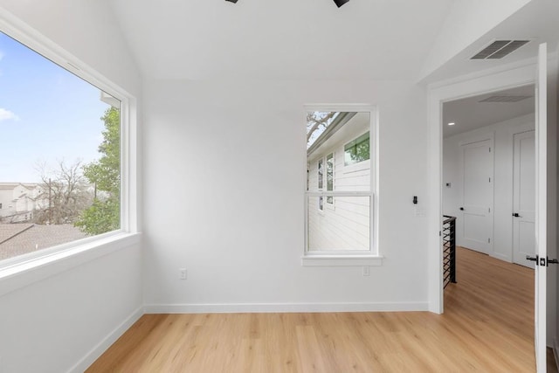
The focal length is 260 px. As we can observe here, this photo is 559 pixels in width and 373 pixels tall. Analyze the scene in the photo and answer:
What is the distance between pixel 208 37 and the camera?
256 centimetres

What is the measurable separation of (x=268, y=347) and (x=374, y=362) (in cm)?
87

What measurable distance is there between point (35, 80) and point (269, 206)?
2138 mm

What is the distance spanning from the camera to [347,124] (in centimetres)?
313

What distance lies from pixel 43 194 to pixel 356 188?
9.33 ft

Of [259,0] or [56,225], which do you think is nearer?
[56,225]

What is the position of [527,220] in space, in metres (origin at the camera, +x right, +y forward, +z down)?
(4.35, 4.58, 0.60)

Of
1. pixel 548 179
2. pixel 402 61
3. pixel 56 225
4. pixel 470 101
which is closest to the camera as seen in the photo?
pixel 56 225

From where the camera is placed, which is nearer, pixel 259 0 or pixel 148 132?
pixel 259 0

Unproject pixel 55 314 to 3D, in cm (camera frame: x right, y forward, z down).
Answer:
(-150, 175, 85)

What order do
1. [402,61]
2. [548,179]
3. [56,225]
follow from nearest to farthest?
[56,225]
[548,179]
[402,61]

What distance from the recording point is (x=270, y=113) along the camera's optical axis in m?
2.92

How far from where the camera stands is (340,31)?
253 cm

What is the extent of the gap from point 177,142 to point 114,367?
2.08 m

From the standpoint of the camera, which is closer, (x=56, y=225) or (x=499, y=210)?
(x=56, y=225)

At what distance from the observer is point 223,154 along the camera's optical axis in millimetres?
2900

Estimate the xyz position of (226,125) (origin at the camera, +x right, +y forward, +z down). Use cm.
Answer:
(-59, 290, -68)

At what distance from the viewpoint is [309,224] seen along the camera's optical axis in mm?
3000

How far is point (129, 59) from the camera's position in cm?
265

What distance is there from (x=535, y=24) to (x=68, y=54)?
134 inches

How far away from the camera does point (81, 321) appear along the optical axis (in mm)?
1974

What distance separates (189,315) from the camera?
9.22ft

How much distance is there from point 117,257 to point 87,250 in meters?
0.44
